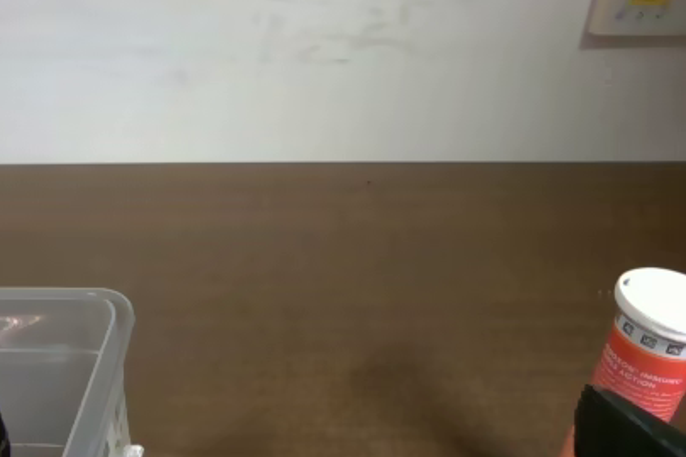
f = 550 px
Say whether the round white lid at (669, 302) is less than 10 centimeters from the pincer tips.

Nope.

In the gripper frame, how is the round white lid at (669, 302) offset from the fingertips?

12.9 centimeters to the right / 2.4 centimeters down / 7.9 centimeters forward.

